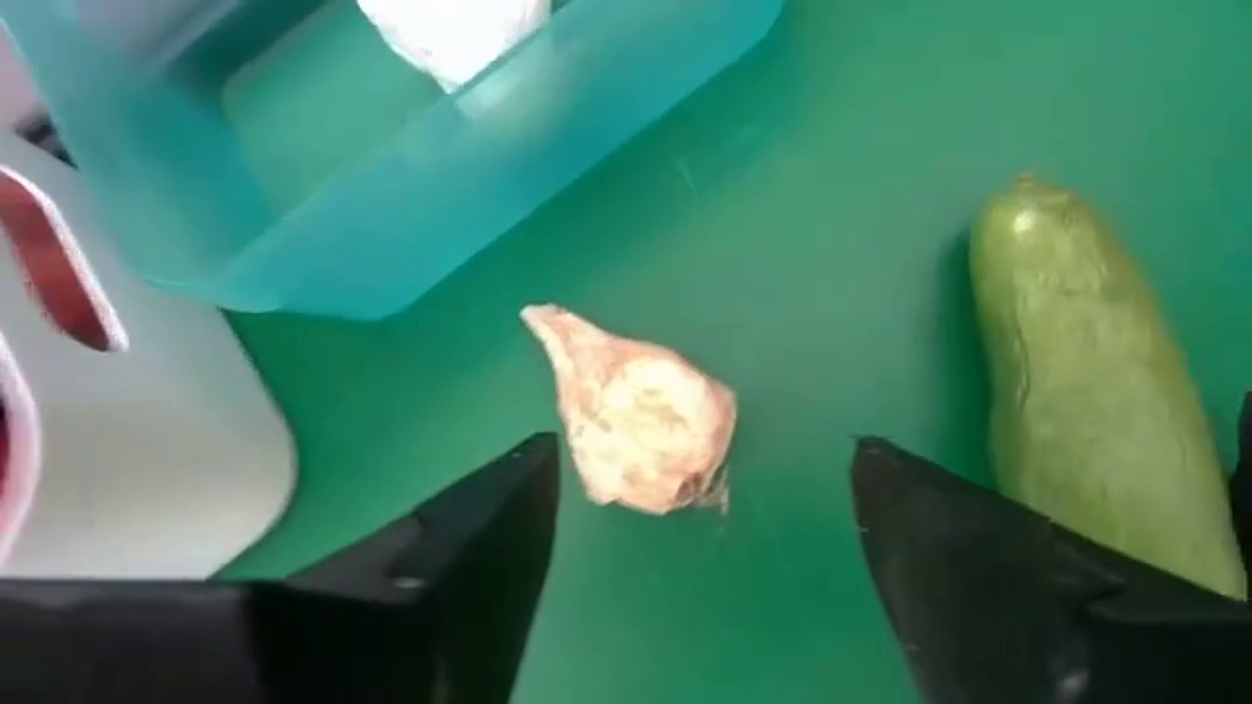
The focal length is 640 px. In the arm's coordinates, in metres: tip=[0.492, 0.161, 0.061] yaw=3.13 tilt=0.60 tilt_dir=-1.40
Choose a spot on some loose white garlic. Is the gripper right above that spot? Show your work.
Loose white garlic: pixel (636, 415)
Spot straight below the gripper: (695, 477)
Gap right in the image ≈ -0.012 m
Gap up in the image ≈ 0.014 m
Image right, in the arm's axes = (cos(yaw), sin(yaw)) = (cos(3.13), sin(3.13)) = (-1.000, 0.012)
Image up, in the arm's axes = (-sin(yaw), cos(yaw)) = (-0.012, -1.000)
Move = gap right × image right + gap up × image up = -0.012 × (-1.000, 0.012) + 0.014 × (-0.012, -1.000) = (0.012, -0.014) m
Goal = tip + move = (0.492, 0.161) + (0.012, -0.014) = (0.504, 0.147) m
Length of the move = √(0.012² + (-0.014)²) = 0.018 m
Lined up (within 0.02 m)? 0.018 < 0.02, so yes
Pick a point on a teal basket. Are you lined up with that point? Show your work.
Teal basket: pixel (470, 176)
Spot straight below the gripper: (695, 477)
Gap right in the image ≈ -0.052 m
Gap up in the image ≈ 0.072 m
Image right, in the arm's axes = (cos(yaw), sin(yaw)) = (cos(3.13), sin(3.13)) = (-1.000, 0.012)
Image up, in the arm's axes = (-sin(yaw), cos(yaw)) = (-0.012, -1.000)
Move = gap right × image right + gap up × image up = -0.052 × (-1.000, 0.012) + 0.072 × (-0.012, -1.000) = (0.051, -0.073) m
Goal = tip + move = (0.492, 0.161) + (0.051, -0.073) = (0.543, 0.088) m
Length of the move = √(0.051² + (-0.073)²) = 0.089 m
Lined up (within 0.02 m)? 0.089 ≥ 0.02, so no
